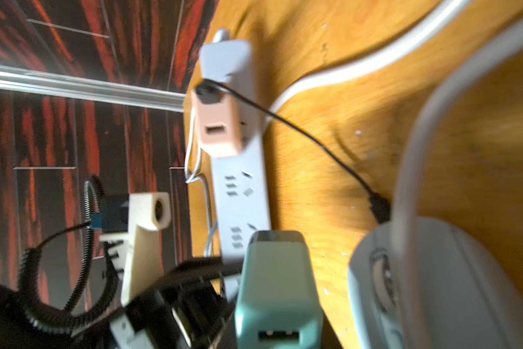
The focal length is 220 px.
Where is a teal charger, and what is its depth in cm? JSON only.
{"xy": [277, 303], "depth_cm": 6.4}
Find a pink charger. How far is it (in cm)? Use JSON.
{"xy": [217, 131], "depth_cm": 15.5}
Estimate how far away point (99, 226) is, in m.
0.181
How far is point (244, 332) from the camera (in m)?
0.065
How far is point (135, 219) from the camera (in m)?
0.170
